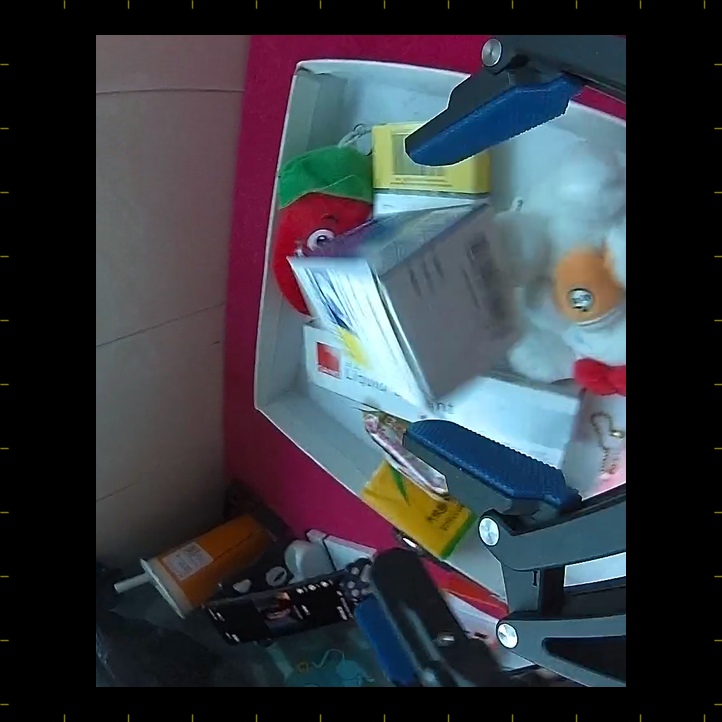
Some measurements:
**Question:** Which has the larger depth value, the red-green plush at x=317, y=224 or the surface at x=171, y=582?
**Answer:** surface at x=171, y=582

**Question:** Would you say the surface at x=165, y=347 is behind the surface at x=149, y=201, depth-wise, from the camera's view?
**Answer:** Yep.

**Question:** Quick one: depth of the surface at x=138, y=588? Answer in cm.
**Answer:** 38.6

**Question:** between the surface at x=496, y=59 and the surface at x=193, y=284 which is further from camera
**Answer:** surface at x=193, y=284

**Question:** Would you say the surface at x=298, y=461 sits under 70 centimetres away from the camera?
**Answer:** Yep.

